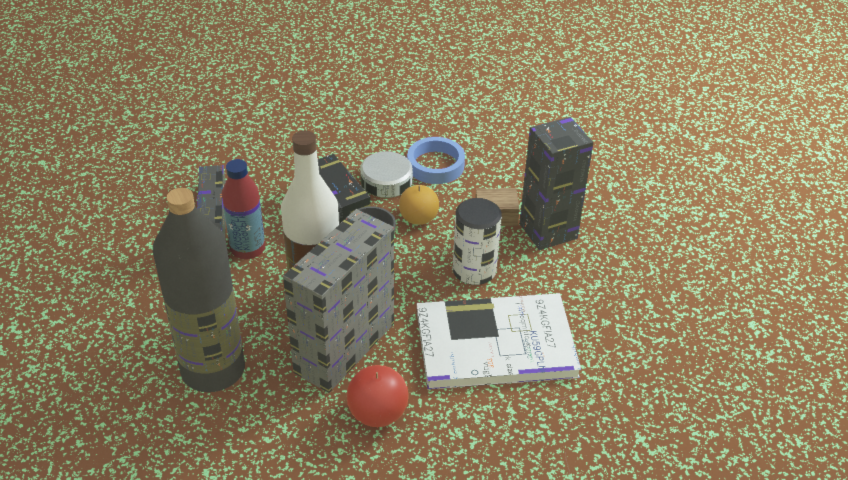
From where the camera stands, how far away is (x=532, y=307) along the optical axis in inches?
58.37

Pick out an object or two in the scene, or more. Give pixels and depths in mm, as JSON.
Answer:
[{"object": "bottle", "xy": [242, 212], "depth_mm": 1504}, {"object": "can", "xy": [386, 174], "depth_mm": 1667}]

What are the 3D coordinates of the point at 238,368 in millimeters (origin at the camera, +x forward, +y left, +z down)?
(1390, 250, 173)

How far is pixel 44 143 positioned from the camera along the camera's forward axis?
1.765m

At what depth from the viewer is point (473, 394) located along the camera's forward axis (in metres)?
1.390

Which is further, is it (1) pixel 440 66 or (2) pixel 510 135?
(1) pixel 440 66

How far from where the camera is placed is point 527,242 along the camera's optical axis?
5.274 ft

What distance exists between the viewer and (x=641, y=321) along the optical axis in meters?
1.492

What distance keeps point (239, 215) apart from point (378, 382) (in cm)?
36.2

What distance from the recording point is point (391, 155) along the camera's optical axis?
1702 millimetres

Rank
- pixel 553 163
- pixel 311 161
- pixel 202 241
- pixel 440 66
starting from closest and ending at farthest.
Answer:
pixel 202 241, pixel 311 161, pixel 553 163, pixel 440 66

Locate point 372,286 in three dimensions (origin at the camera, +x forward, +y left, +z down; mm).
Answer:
(1367, 68, 62)

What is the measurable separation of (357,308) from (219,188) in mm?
396

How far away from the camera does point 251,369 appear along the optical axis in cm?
141.5

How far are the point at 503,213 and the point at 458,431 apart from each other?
40.5cm

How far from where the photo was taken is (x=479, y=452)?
1.323 m

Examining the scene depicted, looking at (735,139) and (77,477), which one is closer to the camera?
(77,477)

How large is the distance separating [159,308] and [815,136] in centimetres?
115.5
